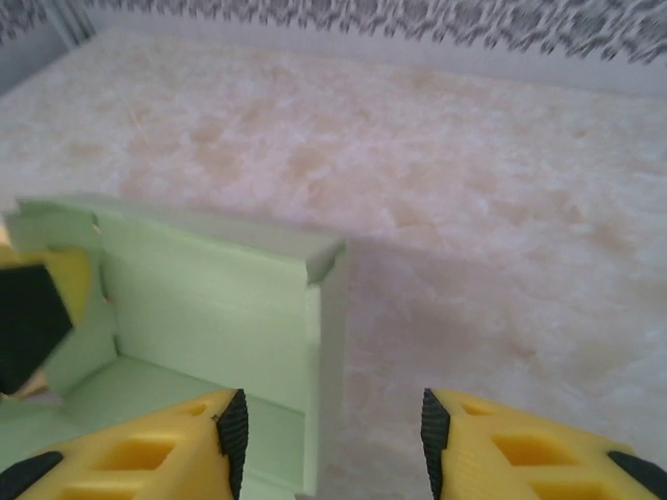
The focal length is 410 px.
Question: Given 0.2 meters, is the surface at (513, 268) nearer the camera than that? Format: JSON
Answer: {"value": false}

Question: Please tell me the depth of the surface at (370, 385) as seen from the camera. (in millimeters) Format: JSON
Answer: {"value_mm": 274}

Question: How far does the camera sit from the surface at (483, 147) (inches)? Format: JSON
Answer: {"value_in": 16}

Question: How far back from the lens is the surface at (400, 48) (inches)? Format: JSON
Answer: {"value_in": 20}

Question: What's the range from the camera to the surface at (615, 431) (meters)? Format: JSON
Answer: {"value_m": 0.24}

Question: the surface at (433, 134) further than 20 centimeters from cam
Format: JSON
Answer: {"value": true}

